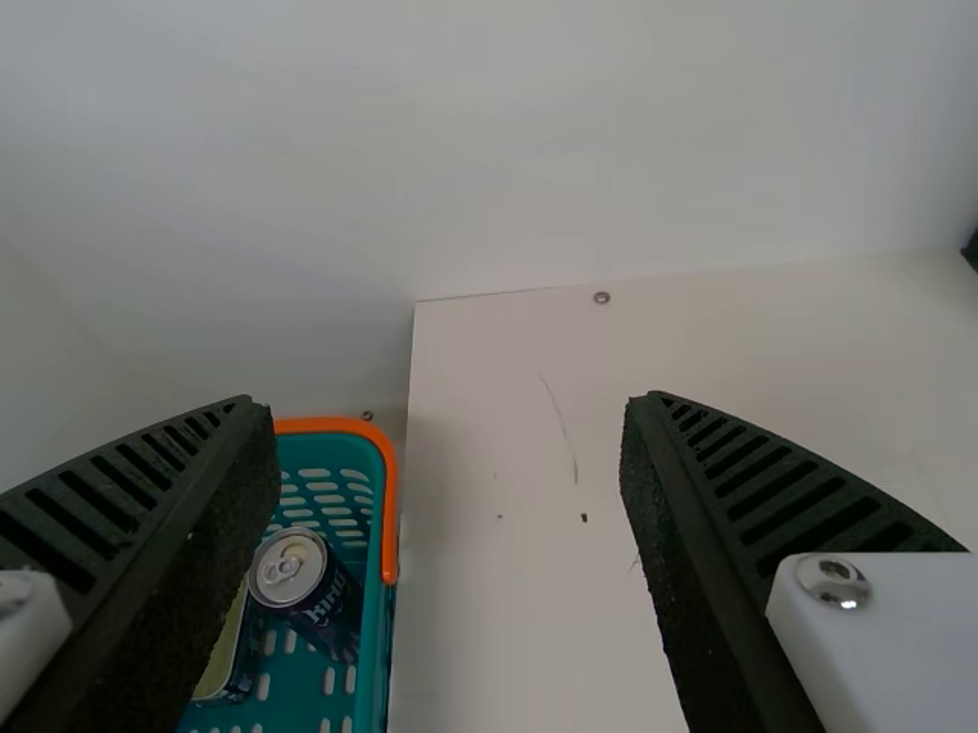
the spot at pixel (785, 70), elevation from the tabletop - 174 millimeters
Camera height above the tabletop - 391 millimeters
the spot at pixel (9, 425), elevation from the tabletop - 27 millimeters
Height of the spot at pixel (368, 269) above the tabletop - 44 millimeters
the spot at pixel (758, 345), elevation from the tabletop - 0 millimeters
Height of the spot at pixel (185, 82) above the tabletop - 220 millimeters
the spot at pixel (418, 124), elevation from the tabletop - 169 millimeters
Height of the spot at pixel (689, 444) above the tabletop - 298 millimeters
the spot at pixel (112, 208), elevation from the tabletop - 135 millimeters
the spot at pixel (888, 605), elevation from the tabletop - 320 millimeters
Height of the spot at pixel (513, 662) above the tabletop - 0 millimeters
